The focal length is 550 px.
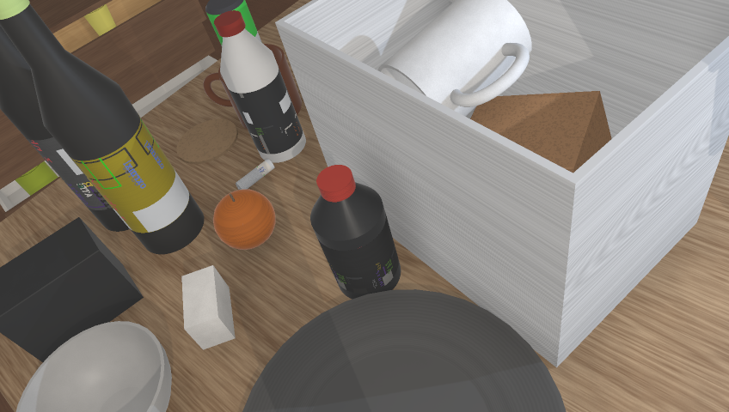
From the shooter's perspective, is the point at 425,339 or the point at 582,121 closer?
the point at 582,121

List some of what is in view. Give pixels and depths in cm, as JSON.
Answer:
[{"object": "bottle", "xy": [259, 90], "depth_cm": 61.3}, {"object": "block", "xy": [207, 307], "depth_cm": 51.4}, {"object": "box", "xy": [62, 290], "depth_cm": 52.6}]

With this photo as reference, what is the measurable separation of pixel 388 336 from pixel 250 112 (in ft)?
1.00

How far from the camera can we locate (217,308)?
1.681 ft

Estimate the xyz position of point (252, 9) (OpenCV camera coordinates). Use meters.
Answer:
(-0.514, -0.899, 2.534)

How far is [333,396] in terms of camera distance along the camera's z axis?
0.47 m

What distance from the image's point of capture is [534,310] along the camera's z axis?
41.9 cm

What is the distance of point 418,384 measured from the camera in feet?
1.51

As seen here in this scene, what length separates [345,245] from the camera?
0.47 metres

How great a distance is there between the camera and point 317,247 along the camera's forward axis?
0.59 m

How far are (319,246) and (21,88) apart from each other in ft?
1.06

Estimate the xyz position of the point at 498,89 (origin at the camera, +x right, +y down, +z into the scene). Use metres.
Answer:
(0.097, -0.084, 0.400)

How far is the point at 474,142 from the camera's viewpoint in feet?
1.12

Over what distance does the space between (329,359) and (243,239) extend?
0.16 m

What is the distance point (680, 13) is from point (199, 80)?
26.47 inches

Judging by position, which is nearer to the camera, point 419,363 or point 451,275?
point 419,363

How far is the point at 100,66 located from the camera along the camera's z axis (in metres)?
1.37

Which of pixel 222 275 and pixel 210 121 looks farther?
pixel 210 121
